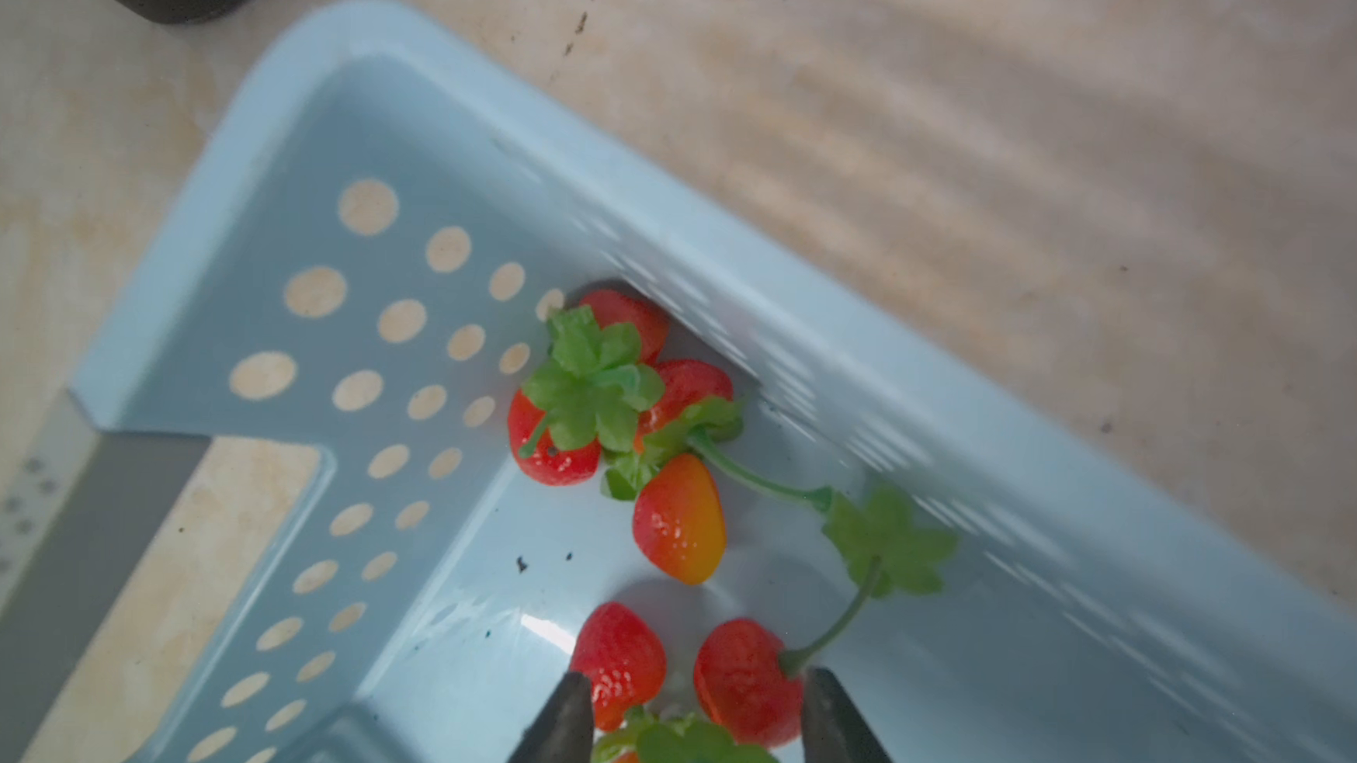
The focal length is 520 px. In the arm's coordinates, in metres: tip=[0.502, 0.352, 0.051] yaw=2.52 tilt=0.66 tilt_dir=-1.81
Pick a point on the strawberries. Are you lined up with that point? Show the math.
Strawberries: pixel (678, 518)
Where the gripper would land if it went straight down: (729, 636)
Offset right in the picture ≈ -0.008 m
Offset up in the picture ≈ 0.024 m
Picture right, in the arm's axes = (cos(yaw), sin(yaw)) = (cos(2.52), sin(2.52)) = (-0.813, 0.582)
Picture up, in the arm's axes = (-sin(yaw), cos(yaw)) = (-0.582, -0.813)
Move = offset right · picture right + offset up · picture up = -0.008 · (-0.813, 0.582) + 0.024 · (-0.582, -0.813) = (-0.007, -0.024) m
New position = tip + move = (0.502, 0.352) + (-0.007, -0.024) = (0.495, 0.328) m
Distance to move = √((-0.007)² + (-0.024)²) = 0.025 m
Lined up (within 0.02 m)? 0.025 ≥ 0.02, so no
